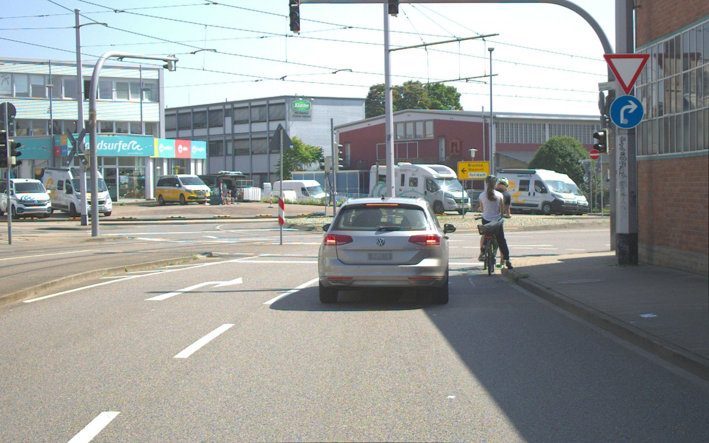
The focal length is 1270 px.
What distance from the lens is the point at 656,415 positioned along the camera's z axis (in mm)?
8656

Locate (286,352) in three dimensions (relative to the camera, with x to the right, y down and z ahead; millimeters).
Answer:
(-639, 1303, 12309)

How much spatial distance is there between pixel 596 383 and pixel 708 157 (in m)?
10.2

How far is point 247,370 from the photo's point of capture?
36.0 feet

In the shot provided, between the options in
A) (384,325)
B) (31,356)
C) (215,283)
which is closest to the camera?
(31,356)

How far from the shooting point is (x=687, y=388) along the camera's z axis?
998cm

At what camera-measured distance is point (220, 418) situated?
871 cm

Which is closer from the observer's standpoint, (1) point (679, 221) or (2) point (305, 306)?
(2) point (305, 306)

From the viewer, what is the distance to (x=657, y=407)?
30.0 ft

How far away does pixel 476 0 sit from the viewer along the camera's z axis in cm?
3195

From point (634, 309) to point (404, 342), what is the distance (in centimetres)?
366

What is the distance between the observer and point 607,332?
14.1 meters

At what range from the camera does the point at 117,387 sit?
9969mm

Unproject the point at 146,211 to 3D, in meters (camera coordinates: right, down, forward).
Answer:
(-11.16, -0.31, 68.63)

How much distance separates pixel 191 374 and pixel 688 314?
635 centimetres

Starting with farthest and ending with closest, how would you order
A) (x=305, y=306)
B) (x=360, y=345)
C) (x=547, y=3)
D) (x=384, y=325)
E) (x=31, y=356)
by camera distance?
(x=547, y=3)
(x=305, y=306)
(x=384, y=325)
(x=360, y=345)
(x=31, y=356)

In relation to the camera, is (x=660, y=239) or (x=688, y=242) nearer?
(x=688, y=242)

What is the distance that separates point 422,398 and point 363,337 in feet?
13.4

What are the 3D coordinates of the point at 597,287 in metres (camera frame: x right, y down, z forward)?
(3.64, 1.04, 18.79)

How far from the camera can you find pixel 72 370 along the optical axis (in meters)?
10.8

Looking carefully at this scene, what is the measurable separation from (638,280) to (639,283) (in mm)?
746

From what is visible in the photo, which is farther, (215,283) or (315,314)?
(215,283)

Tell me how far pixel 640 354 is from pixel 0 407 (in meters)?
6.11
